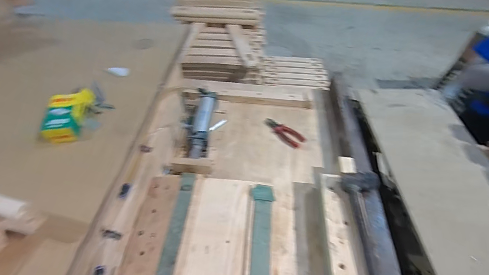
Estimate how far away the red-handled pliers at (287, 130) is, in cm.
88.9
